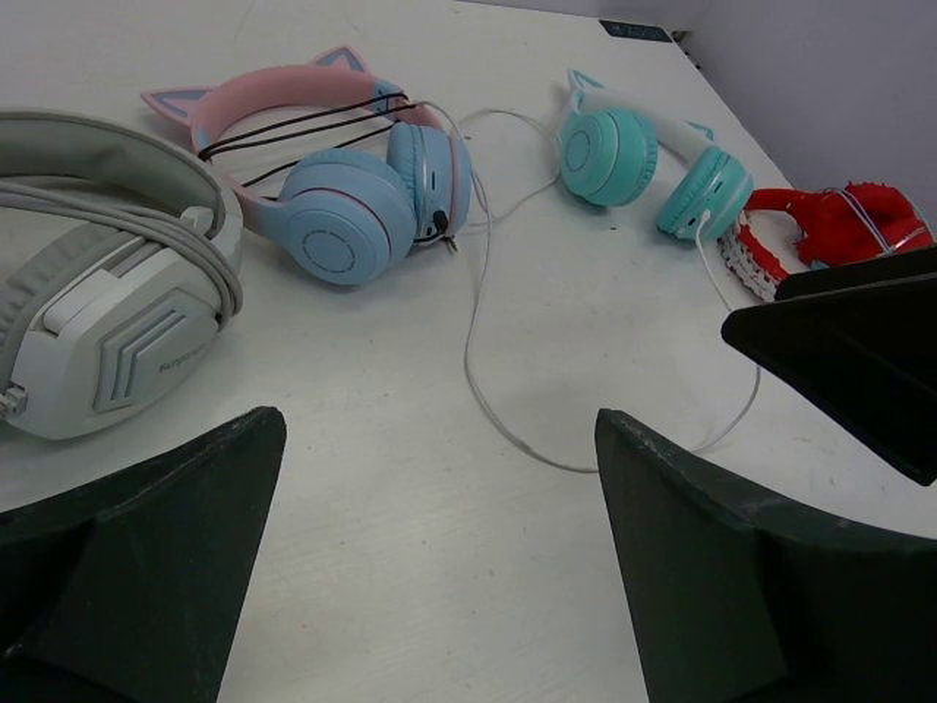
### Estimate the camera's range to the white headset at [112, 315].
230 millimetres.

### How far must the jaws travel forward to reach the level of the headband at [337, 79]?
372 millimetres.

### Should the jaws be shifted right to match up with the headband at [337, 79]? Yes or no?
No.

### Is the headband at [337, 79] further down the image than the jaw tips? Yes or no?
No.

